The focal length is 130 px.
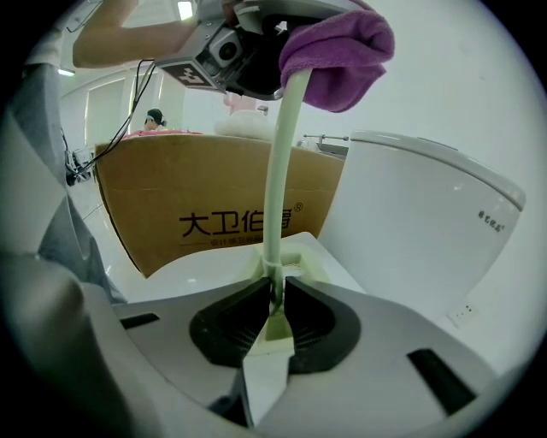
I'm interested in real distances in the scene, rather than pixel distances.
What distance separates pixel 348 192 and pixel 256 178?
24.2cm

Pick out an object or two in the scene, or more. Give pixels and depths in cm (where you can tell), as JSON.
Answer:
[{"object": "white toilet", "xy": [418, 214]}, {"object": "pale green toilet brush handle", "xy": [278, 188]}, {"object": "cardboard box", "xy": [214, 214], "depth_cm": 34.9}, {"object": "purple cloth", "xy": [338, 51]}]

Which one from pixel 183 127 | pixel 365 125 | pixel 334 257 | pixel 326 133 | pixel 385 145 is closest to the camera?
pixel 385 145

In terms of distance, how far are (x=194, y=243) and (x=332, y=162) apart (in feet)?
1.744

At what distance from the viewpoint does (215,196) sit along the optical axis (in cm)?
32.9

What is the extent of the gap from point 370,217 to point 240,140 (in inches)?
13.69

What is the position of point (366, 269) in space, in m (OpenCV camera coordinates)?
(0.205, 0.122, 0.245)

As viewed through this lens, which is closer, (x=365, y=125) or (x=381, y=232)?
(x=381, y=232)

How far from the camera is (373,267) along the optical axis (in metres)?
0.230

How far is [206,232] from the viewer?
0.363 meters

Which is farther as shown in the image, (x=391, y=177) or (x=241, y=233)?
(x=241, y=233)

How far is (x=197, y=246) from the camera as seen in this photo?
0.370m

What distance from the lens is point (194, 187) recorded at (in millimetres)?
297

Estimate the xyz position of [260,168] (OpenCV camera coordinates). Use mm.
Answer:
(-43, -126, 335)

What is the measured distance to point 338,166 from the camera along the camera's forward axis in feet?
1.398

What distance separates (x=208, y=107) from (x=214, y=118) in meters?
0.384

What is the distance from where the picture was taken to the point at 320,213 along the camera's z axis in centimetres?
50.5

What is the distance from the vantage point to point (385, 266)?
0.677ft
